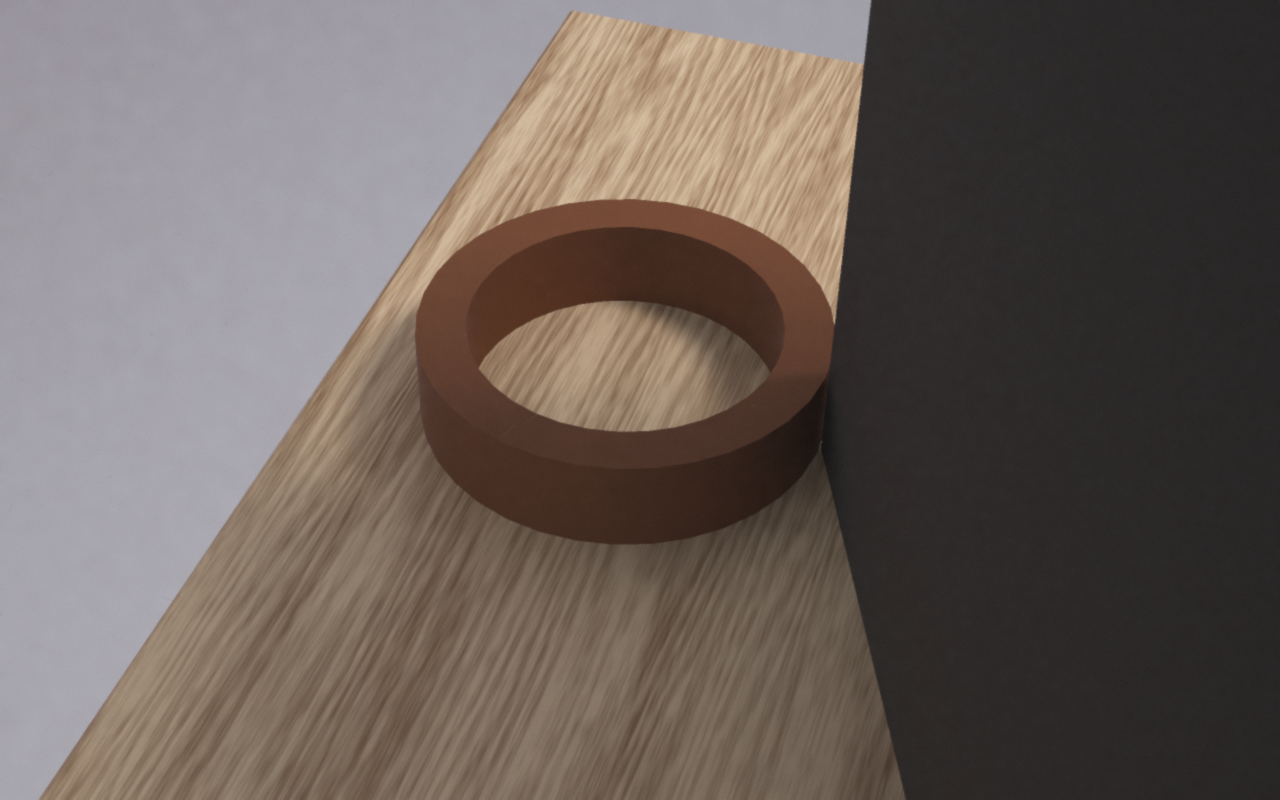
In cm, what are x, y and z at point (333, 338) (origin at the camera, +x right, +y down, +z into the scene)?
(-27.6, -5.5, 174.5)

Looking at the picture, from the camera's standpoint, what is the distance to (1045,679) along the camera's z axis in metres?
0.29

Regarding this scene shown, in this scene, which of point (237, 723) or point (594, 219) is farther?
point (594, 219)

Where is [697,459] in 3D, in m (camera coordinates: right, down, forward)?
(0.013, 0.013, 0.426)

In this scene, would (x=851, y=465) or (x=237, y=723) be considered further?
(x=851, y=465)

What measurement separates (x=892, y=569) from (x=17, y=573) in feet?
4.14

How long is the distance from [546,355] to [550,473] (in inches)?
2.59

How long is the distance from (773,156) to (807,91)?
0.04 metres

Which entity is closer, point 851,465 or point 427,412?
point 851,465

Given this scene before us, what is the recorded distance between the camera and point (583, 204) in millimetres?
496

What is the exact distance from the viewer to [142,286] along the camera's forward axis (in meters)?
1.79

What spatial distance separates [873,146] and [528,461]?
10.5 centimetres

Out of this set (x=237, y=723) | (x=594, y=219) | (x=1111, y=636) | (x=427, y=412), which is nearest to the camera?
(x=1111, y=636)

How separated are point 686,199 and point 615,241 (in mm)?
53

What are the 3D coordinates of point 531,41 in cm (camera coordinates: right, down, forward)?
(-11.9, -39.4, 212.5)

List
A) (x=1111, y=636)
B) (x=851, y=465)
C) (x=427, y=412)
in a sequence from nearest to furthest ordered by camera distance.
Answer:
(x=1111, y=636) → (x=851, y=465) → (x=427, y=412)

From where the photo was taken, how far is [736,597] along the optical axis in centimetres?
42.8

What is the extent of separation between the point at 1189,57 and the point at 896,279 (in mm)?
157

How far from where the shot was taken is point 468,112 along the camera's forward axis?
2.02 meters

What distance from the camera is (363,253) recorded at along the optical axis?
183.8 cm

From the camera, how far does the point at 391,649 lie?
1.363 feet

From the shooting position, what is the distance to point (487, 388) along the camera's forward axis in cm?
44.2

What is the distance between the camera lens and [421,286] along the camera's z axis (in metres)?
0.51
